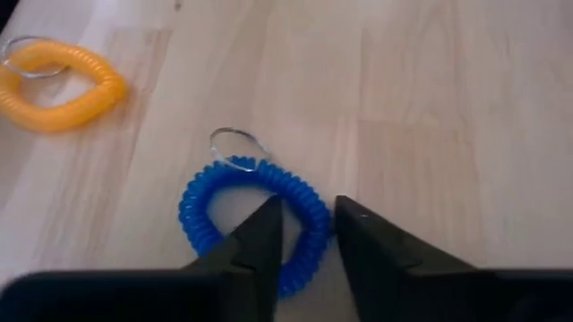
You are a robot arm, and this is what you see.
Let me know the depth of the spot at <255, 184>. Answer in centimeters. About 10.6 centimeters from the camera.
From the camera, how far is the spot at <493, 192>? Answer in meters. Somewhere near 0.107 meters.
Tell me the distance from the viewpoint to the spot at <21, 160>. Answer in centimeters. About 12.0 centimeters from the camera.
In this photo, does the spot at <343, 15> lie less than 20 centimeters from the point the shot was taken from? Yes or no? Yes
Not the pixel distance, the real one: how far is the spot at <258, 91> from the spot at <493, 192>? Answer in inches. Estimated: 3.9 inches.
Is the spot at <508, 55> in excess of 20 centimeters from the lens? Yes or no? No
